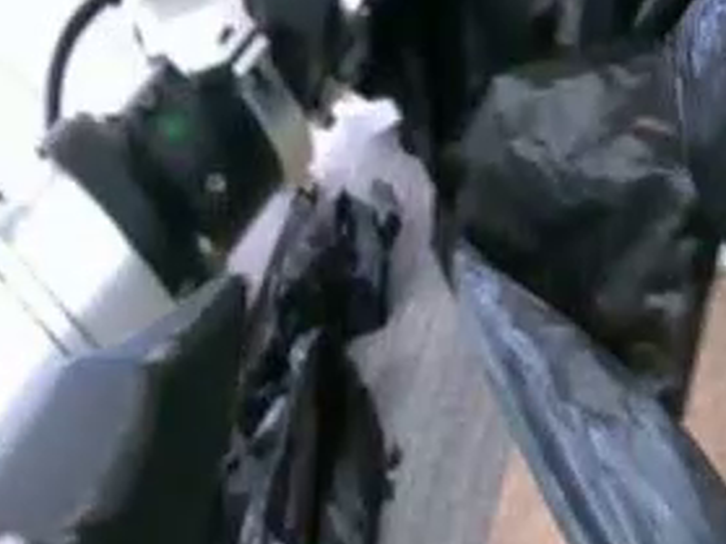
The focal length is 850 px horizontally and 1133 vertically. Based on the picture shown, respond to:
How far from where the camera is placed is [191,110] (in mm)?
283

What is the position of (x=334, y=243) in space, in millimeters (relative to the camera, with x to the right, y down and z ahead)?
(-35, -28, 1134)

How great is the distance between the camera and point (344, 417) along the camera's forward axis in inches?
40.12

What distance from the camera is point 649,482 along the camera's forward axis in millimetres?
178

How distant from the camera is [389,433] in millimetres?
1045

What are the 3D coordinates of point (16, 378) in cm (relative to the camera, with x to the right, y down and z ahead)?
(-10.3, 2.4, 26.4)

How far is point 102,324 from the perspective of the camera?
27.4cm

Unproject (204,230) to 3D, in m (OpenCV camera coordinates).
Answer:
(-0.052, -0.010, 0.289)

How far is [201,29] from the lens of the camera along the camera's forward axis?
0.284 m

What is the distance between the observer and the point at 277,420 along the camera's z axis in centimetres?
98.6

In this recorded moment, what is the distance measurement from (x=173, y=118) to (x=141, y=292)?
44 mm

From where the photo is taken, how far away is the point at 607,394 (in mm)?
188

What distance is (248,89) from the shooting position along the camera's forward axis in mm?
285
